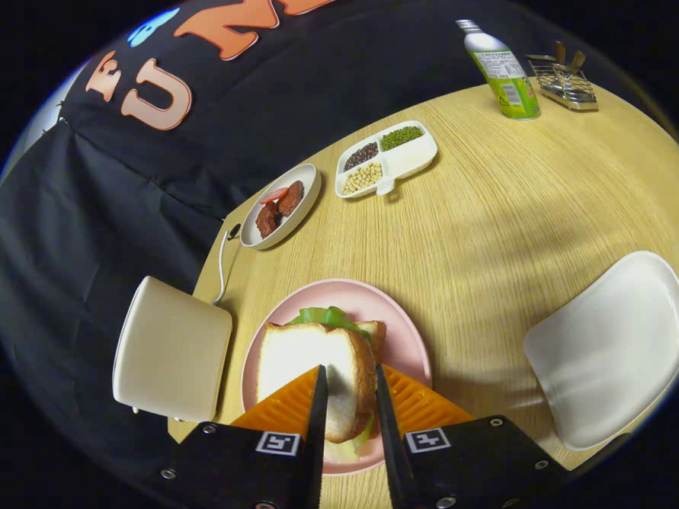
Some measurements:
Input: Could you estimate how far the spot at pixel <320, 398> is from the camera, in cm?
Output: 10
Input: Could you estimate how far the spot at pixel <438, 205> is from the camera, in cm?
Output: 24
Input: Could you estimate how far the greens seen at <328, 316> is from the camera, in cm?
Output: 20
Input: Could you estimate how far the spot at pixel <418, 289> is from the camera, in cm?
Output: 20
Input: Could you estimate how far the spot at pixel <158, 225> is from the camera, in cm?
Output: 83
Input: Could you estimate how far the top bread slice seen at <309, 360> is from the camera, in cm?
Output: 16
